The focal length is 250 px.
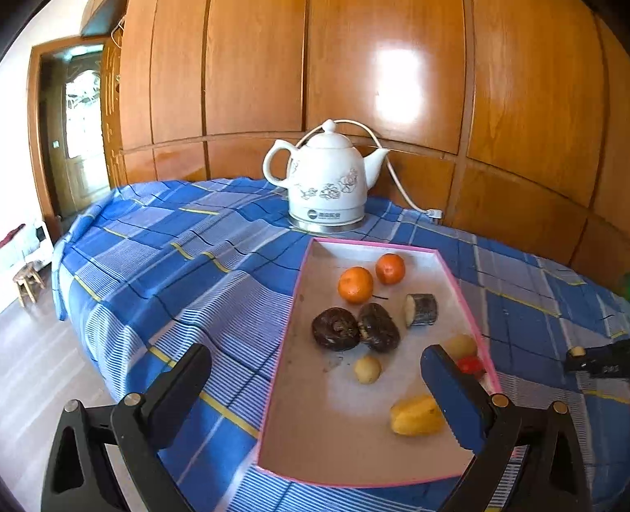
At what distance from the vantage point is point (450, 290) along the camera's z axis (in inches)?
10.95

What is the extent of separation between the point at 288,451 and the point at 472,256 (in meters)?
0.429

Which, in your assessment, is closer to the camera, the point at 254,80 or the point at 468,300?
the point at 468,300

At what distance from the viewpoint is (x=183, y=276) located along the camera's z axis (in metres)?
0.293

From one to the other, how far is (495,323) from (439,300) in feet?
0.291

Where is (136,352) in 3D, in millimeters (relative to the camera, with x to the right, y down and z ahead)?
(-182, 95, 194)

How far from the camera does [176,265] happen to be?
33.9cm

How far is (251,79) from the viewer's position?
1.866 feet

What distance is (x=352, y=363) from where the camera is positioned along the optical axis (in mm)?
211

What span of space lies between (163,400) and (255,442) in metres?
0.130

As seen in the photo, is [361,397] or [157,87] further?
[157,87]

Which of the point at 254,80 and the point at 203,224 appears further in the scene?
the point at 254,80

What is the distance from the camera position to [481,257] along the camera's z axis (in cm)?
40.1

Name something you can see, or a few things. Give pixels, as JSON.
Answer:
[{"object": "filling tray", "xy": [304, 274]}]

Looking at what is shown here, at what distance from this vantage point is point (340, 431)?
15.5cm

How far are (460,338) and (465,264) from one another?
0.705ft

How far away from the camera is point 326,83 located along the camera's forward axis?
0.505m

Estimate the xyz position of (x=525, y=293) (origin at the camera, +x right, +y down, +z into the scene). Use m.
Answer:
(0.357, 0.057, 0.312)
